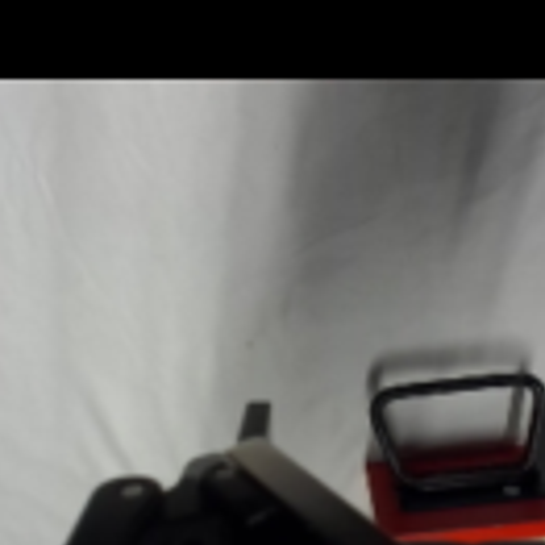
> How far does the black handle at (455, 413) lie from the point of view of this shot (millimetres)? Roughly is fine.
The estimated depth of the black handle at (455, 413) from the camera is 321 millimeters.
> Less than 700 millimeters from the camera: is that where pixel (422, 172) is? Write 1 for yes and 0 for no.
1
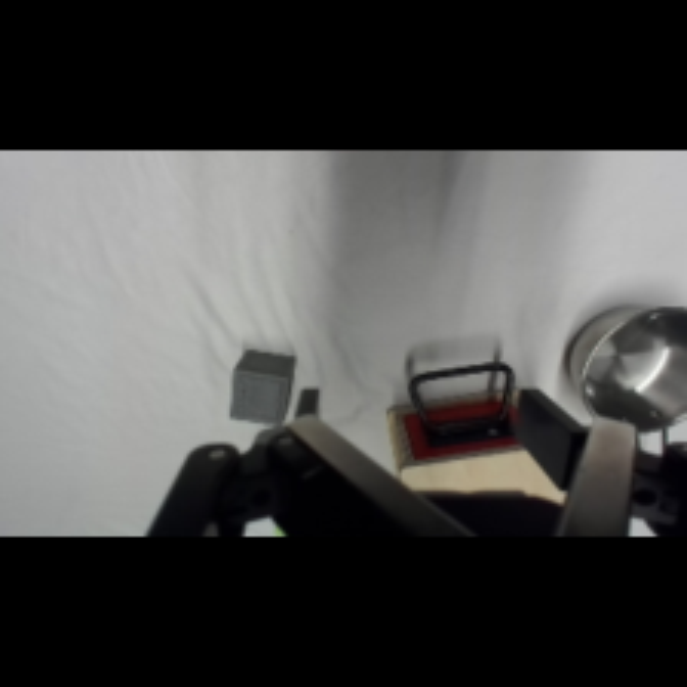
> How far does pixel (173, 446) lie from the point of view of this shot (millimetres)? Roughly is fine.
The estimated depth of pixel (173, 446) from the camera is 460 millimeters.
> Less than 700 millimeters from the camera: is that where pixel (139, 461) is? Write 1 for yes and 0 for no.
1
